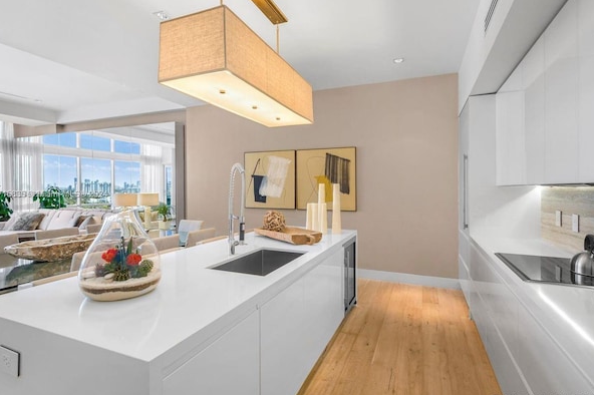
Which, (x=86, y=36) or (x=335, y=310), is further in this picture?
(x=86, y=36)

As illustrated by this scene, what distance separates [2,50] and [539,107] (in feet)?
18.9

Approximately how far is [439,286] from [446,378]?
1992 mm

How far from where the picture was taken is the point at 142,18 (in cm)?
268

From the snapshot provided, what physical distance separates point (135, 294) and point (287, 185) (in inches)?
144

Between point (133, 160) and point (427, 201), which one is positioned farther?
point (133, 160)

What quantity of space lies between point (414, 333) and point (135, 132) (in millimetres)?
5995

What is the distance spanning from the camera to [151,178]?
6.21 metres

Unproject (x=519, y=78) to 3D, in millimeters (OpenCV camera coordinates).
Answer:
(1643, -879, 2166)

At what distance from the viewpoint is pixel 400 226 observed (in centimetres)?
407

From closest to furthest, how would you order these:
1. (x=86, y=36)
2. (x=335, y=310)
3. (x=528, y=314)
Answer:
(x=528, y=314) < (x=335, y=310) < (x=86, y=36)

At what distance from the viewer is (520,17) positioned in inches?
62.6

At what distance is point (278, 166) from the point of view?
482cm

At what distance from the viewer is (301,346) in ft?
5.68

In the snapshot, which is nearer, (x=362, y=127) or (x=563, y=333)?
(x=563, y=333)

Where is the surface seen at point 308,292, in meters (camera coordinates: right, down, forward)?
(0.07, 0.57, 1.81)

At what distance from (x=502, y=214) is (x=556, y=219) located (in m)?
0.47

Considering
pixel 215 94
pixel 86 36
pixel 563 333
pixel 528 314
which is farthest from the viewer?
pixel 86 36

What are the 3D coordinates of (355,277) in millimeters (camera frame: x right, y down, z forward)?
(634, 858, 3212)

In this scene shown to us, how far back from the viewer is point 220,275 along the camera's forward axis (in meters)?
1.50

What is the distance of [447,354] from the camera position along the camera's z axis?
2356 millimetres

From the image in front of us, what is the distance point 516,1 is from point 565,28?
0.28m

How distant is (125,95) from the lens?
219 inches
